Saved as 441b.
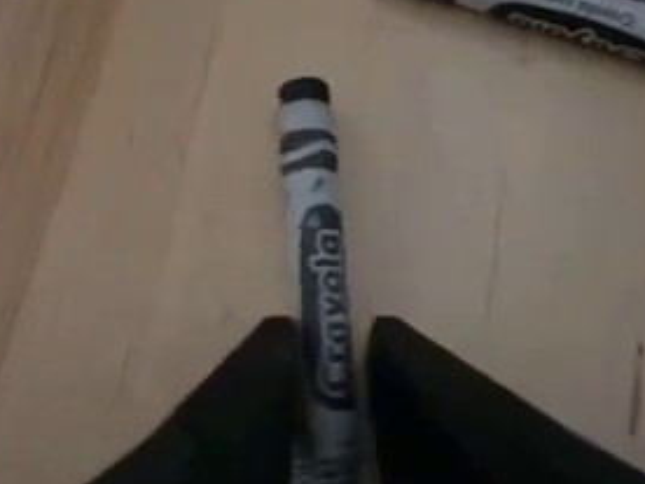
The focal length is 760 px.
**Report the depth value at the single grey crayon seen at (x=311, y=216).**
0.088 metres

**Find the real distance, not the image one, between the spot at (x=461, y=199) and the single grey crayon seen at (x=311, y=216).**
0.019 metres

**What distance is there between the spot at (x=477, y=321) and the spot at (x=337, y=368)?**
0.018 metres

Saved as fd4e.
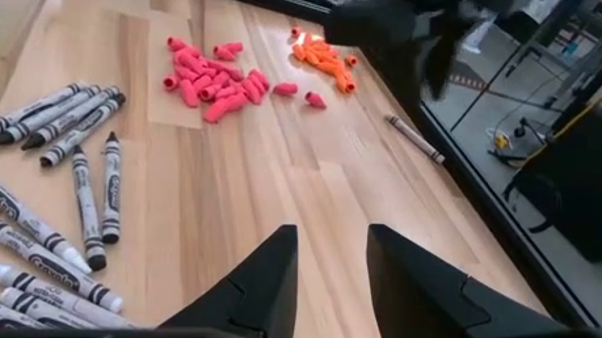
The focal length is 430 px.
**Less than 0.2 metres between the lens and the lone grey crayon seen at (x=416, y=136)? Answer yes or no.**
no

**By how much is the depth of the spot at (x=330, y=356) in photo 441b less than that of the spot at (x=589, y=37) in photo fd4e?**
3.256 metres

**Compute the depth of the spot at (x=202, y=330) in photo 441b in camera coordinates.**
0.091 metres

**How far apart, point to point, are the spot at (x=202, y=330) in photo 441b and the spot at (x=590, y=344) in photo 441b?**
0.045 metres

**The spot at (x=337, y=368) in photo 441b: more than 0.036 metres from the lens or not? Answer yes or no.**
yes

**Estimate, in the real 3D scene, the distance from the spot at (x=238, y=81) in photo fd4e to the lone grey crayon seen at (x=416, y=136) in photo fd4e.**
0.195 metres

